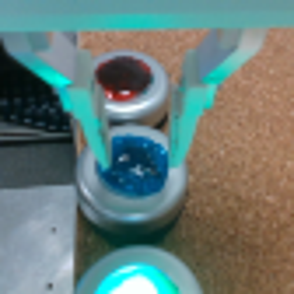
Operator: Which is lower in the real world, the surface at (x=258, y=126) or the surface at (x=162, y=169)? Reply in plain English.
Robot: Of the surface at (x=258, y=126) and the surface at (x=162, y=169), the surface at (x=258, y=126) is lower.
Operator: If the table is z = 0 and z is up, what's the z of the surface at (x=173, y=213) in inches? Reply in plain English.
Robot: The surface at (x=173, y=213) is 1.0 inches above the table.
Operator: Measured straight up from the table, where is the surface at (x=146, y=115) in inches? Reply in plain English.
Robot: Measured up from the table, the surface at (x=146, y=115) is at 1.2 inches.
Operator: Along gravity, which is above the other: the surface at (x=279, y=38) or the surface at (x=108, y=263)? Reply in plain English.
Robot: Of the surface at (x=279, y=38) and the surface at (x=108, y=263), the surface at (x=108, y=263) is higher.
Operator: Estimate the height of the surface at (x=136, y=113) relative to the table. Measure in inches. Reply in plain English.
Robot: The surface at (x=136, y=113) is 1.4 inches above the table.
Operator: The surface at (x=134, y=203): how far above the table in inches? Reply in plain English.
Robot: The surface at (x=134, y=203) is 1.6 inches above the table.
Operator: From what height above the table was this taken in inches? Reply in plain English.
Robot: The lens's height over the table is 8.7 inches.
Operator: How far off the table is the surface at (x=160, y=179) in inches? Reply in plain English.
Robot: Measured up from the table, the surface at (x=160, y=179) is at 1.7 inches.
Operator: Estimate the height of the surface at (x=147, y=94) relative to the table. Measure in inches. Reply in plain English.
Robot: Relative to the table, the height of the surface at (x=147, y=94) is 1.5 inches.
